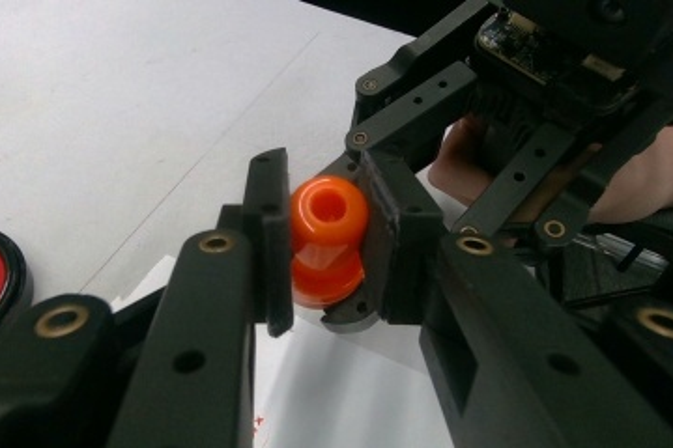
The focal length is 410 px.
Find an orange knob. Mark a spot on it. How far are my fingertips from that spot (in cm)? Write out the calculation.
Where the fingertips would meet: at (313, 206), depth ≈ 10.8 cm
Orange knob: at (329, 213), depth ≈ 10.1 cm
Forward = object depth - fingertip depth = 10.1 - 10.8 = -0.7 cm
Right of the fingertips ≈ 0.4 cm
Down from the fingertips ≈ 0.2 cm
Distance = √(forward² + right² + down²) = √((-0.7)² + 0.4² + 0.2²) = 0.8 cm
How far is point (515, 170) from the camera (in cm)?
11.7
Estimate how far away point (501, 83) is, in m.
0.133
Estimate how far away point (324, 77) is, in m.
0.327
